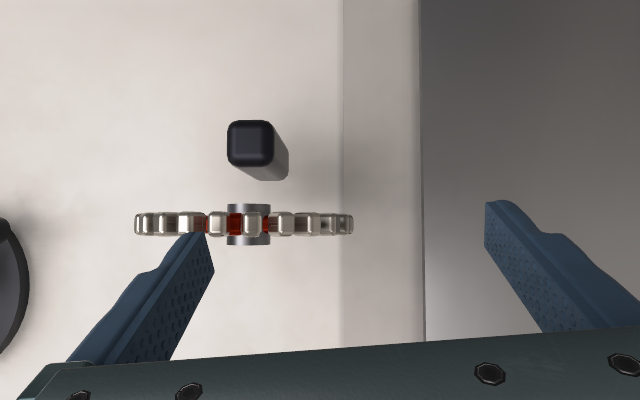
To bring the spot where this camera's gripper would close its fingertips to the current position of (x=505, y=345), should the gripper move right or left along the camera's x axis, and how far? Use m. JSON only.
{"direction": "right", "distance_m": 0.023}

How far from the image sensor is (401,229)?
0.36 meters

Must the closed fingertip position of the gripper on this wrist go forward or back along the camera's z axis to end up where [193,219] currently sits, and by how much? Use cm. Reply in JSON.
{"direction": "forward", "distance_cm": 2.2}

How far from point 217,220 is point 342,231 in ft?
0.23

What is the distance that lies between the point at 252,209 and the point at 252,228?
5.1 cm

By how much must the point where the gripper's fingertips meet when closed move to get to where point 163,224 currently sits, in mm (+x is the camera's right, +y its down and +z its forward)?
(-83, -4, 27)

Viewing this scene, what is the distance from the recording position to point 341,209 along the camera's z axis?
372 mm

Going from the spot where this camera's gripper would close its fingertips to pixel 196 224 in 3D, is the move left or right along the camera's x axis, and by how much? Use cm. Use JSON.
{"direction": "left", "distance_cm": 6.7}

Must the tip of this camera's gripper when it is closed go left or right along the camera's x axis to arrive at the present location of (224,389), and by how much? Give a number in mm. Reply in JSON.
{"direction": "left", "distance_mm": 26}

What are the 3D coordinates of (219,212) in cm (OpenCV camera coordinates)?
(-4.5, 0.6, 18.2)

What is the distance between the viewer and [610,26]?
1.170 ft

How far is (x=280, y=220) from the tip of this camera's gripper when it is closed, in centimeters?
3.7

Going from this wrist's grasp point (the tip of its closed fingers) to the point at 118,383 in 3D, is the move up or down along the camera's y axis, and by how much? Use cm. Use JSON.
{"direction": "down", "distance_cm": 1.8}

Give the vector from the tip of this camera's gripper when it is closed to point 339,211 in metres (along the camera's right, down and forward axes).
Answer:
(0.009, -0.005, 0.209)

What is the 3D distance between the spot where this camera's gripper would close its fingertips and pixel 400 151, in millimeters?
223

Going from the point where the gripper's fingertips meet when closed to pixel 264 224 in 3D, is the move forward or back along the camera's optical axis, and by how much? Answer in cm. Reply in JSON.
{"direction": "forward", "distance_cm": 7.2}

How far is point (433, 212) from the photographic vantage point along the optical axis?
352 millimetres

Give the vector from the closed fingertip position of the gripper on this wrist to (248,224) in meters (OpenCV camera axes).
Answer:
(-0.042, -0.005, 0.018)

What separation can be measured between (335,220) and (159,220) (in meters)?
0.09

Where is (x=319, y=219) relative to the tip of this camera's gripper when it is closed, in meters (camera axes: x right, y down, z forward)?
(-0.010, -0.006, 0.035)
